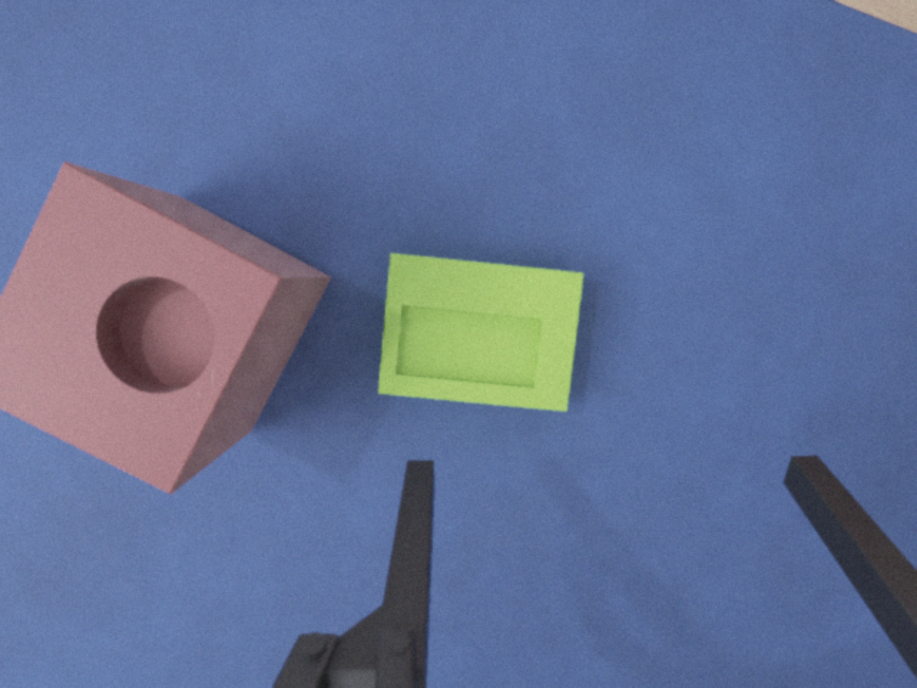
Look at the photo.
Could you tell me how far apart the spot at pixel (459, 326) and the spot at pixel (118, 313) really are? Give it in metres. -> 0.11
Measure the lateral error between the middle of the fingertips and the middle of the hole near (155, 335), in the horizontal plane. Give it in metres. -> 0.13
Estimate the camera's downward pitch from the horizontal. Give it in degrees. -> 84
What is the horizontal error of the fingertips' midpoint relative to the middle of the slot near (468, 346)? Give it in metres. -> 0.04
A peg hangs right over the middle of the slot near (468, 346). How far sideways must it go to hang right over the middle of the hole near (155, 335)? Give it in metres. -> 0.09
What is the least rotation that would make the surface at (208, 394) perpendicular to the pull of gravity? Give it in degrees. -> 0
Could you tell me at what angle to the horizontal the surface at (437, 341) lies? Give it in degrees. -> 0
